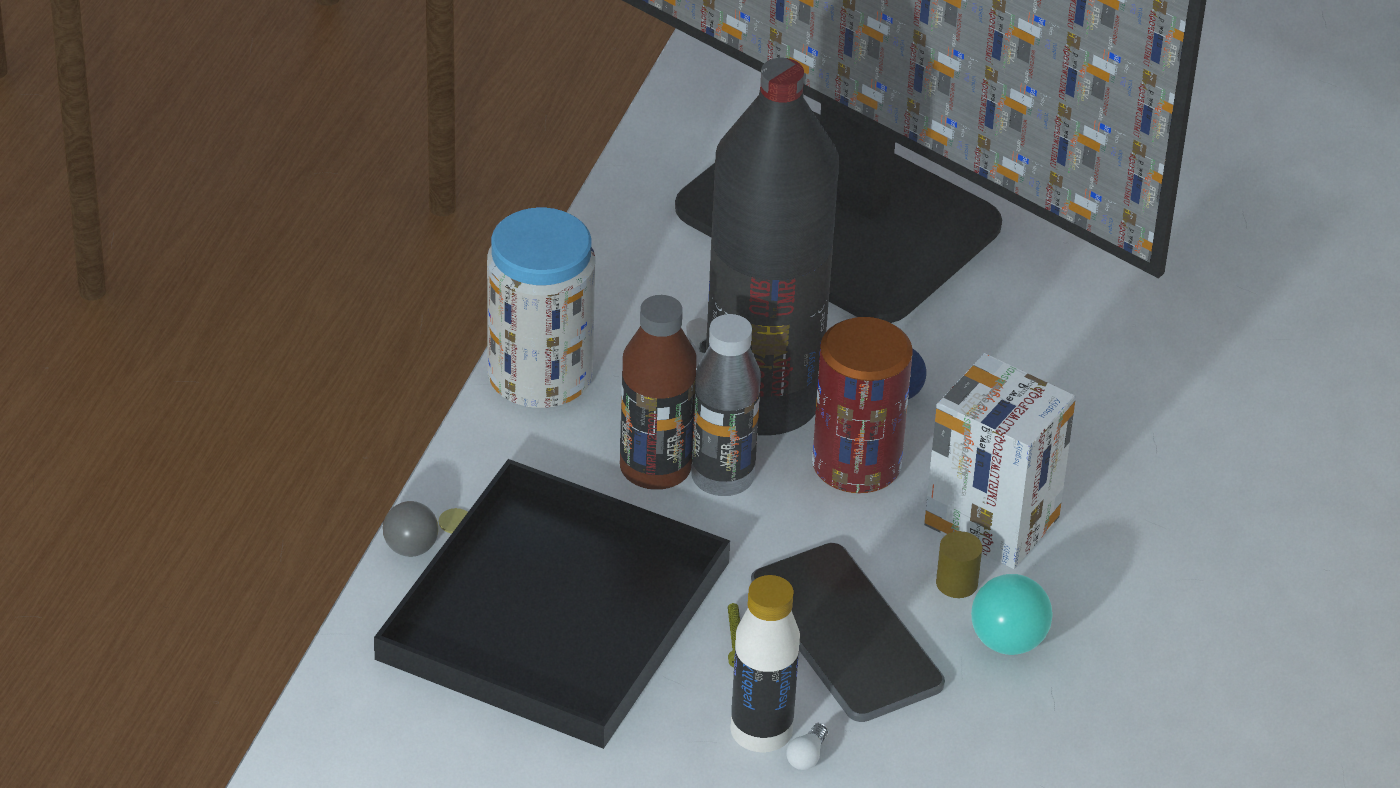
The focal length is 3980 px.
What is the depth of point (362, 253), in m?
4.14
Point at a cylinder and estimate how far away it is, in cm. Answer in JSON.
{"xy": [959, 564], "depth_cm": 281.8}
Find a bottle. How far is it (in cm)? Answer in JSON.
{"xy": [658, 398], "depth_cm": 284.8}
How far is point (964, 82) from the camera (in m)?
2.95
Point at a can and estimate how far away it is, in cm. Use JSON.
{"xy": [861, 404], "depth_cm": 284.8}
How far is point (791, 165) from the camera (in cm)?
279.1
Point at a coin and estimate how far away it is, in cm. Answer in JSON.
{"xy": [451, 519], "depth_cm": 287.9}
